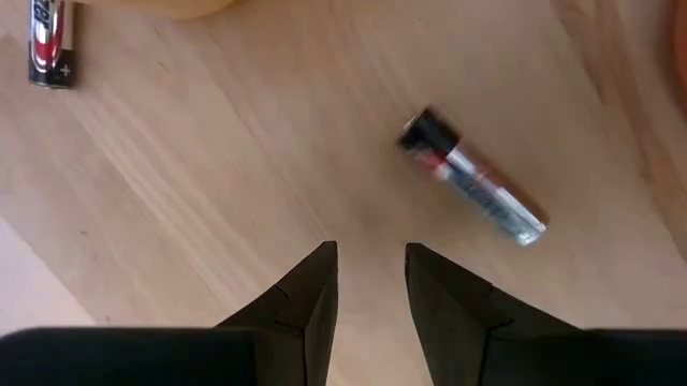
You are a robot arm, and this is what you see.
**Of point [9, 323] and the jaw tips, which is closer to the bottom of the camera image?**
Point [9, 323].

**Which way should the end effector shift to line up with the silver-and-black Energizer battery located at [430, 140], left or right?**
Right.

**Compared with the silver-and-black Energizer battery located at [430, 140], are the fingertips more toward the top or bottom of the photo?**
Bottom.

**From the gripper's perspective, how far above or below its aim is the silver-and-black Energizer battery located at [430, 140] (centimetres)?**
3.6 cm up.

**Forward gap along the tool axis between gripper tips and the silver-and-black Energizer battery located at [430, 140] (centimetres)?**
Approx. 0.6 cm.

